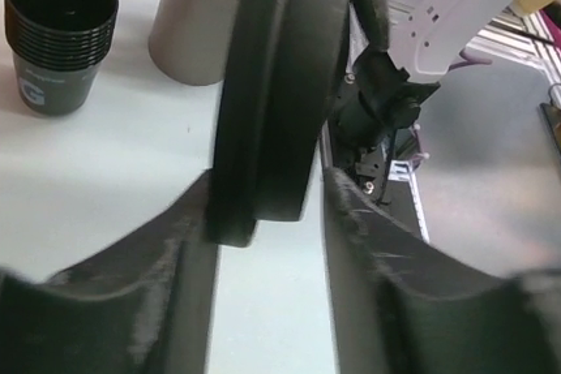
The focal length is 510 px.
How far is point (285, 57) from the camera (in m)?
0.104
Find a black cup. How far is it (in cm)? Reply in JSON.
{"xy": [61, 5], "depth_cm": 46.4}
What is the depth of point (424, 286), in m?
0.069
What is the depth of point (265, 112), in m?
0.102
